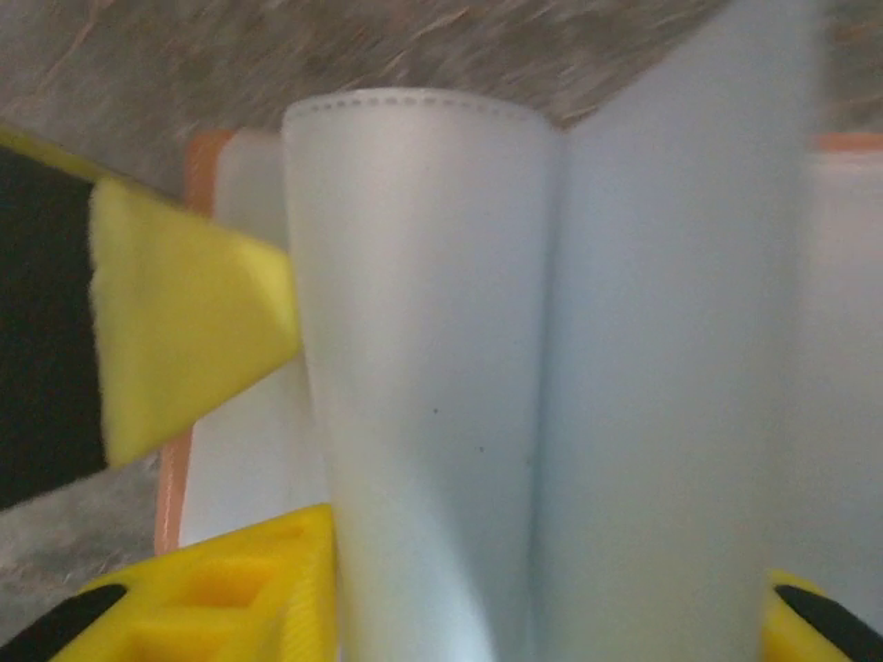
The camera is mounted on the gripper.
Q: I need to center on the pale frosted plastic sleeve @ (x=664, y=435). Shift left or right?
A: right
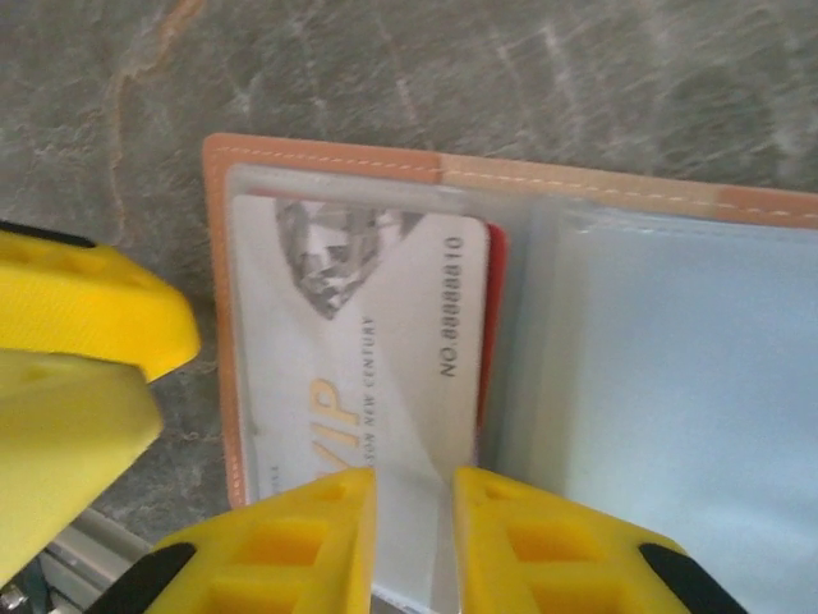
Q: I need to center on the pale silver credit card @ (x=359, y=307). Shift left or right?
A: left
